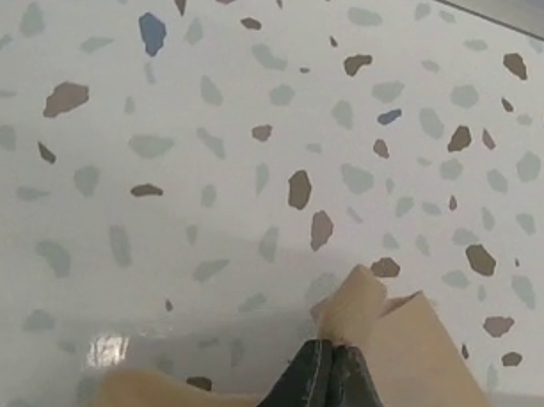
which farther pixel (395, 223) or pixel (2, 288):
pixel (395, 223)
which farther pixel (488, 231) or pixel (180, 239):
pixel (488, 231)
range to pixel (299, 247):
13.7 inches
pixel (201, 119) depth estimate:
13.7 inches
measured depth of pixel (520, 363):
14.7 inches
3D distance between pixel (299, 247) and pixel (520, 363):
5.7 inches
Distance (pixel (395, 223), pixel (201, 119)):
4.5 inches
